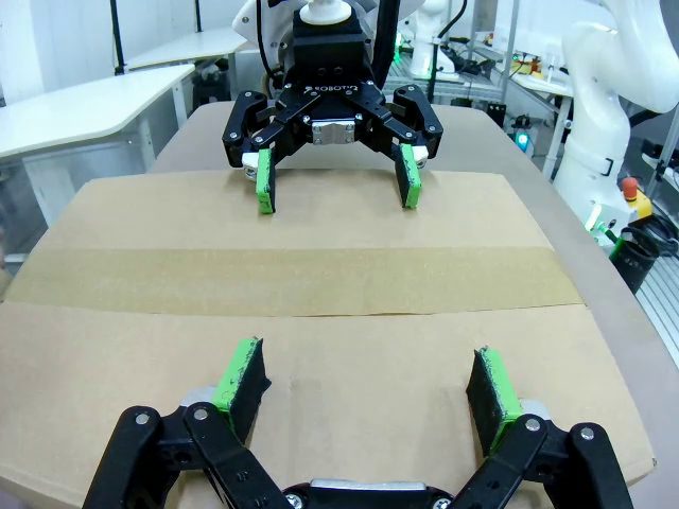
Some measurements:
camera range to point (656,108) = 40 cm.
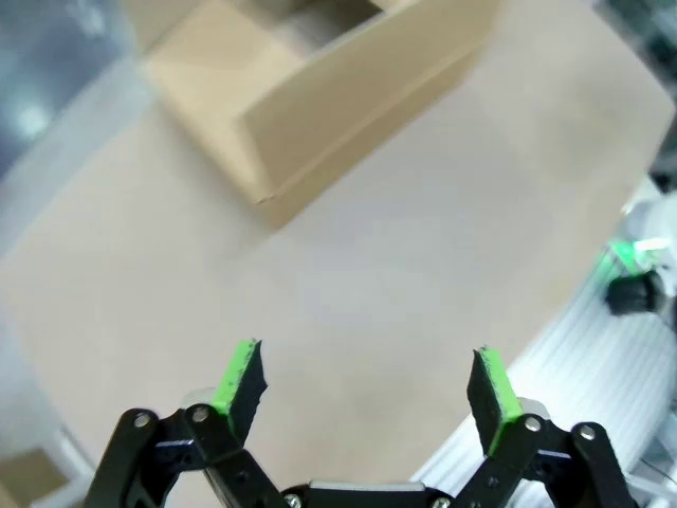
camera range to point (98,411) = 39 cm.
